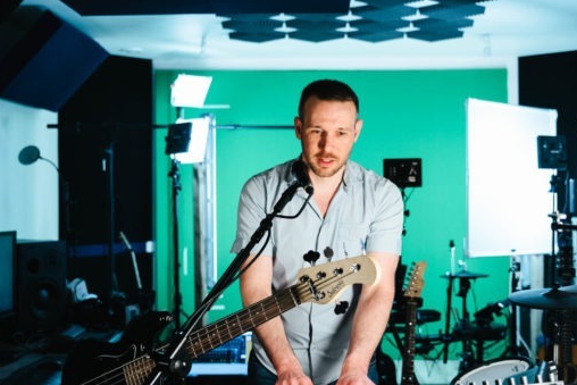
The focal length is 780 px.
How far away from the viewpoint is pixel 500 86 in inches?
335

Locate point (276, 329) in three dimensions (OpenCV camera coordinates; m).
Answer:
(-0.03, 0.40, 2.26)

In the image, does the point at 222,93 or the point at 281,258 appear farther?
the point at 222,93

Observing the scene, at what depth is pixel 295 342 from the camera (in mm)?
2449

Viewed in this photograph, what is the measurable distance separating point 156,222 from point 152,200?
1.61 feet

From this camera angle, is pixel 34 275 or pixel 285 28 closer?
pixel 34 275

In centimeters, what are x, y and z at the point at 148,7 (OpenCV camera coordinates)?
(-89, -117, 503)

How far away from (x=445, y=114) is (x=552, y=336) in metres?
5.09

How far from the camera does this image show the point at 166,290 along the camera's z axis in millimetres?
8352

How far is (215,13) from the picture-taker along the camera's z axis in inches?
206

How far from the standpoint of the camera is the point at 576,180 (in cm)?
736

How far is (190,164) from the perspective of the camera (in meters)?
8.52

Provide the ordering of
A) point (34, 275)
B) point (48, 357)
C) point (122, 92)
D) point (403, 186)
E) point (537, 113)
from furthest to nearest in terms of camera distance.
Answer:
point (122, 92) → point (537, 113) → point (403, 186) → point (34, 275) → point (48, 357)

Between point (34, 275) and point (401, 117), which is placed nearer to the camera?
point (34, 275)

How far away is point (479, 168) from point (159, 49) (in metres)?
3.36

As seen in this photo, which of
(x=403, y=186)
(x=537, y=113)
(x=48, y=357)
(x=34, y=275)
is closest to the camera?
(x=48, y=357)

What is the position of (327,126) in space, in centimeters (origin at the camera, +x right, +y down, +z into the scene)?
(12, -19, 230)

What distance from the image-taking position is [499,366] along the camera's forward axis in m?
2.81

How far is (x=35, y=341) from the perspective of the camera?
412 centimetres

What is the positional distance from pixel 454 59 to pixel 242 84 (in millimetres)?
2302

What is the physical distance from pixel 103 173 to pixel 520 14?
4011mm

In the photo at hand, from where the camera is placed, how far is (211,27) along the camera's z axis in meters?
6.70

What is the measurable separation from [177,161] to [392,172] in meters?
2.18
